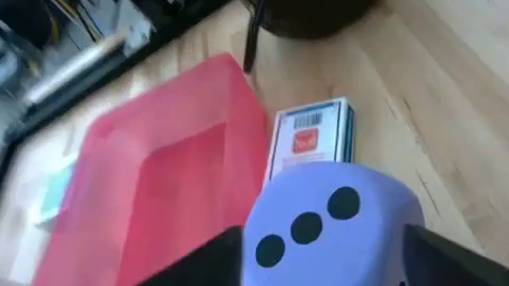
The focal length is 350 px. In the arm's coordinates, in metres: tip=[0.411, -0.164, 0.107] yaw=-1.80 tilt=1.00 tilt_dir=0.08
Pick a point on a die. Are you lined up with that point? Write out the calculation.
Die: at (328, 255)
Going straight down, the gripper lands at: (365, 276)
Error right in the image ≈ -0.015 m
Error up in the image ≈ 0.011 m
Image right, in the arm's axes = (cos(yaw), sin(yaw)) = (cos(-1.80), sin(-1.80)) = (-0.227, -0.974)
Image up, in the arm's axes = (-sin(yaw), cos(yaw)) = (0.974, -0.227)
Move = error right * image right + error up * image up = -0.015 * (-0.227, -0.974) + 0.011 * (0.974, -0.227) = (0.014, 0.012) m
Goal = tip + move = (0.411, -0.164) + (0.014, 0.012) = (0.425, -0.152) m
Length of the move = sqrt(0.014^2 + 0.012^2) = 0.018 m
Lined up (within 0.02 m)? 0.018 < 0.02, so yes
